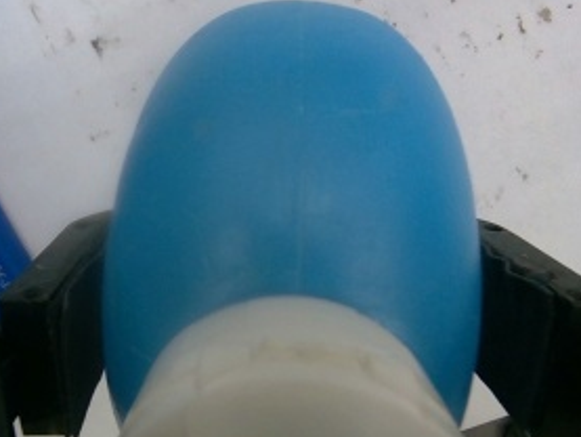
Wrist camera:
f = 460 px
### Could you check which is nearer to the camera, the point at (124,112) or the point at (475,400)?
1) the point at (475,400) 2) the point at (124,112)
2)

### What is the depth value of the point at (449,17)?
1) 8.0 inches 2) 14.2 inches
1)

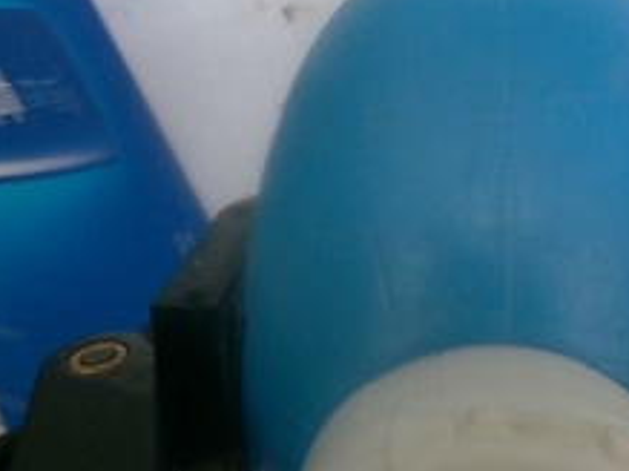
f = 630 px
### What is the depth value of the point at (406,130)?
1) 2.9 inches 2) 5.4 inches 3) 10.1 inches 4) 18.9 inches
1)

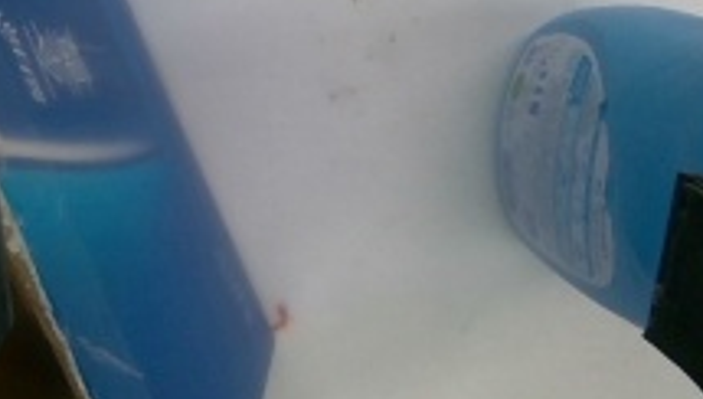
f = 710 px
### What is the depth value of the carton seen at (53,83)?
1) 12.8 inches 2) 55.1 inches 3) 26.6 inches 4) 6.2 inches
4)

